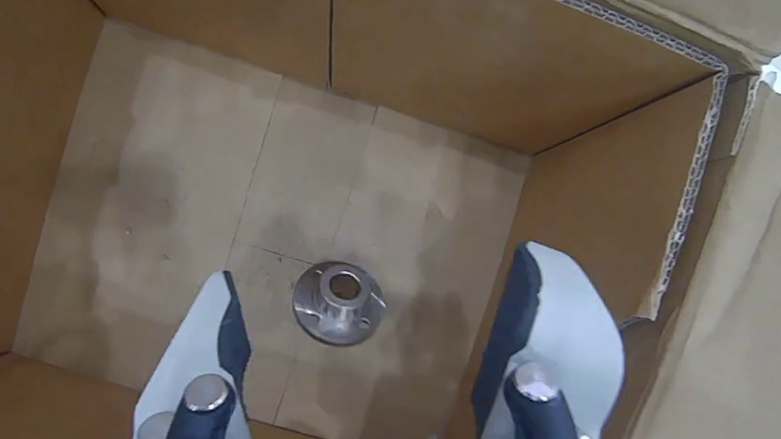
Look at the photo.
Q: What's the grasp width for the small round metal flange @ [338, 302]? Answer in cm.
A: 6.1 cm.
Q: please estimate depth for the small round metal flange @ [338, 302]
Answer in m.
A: 0.302 m.
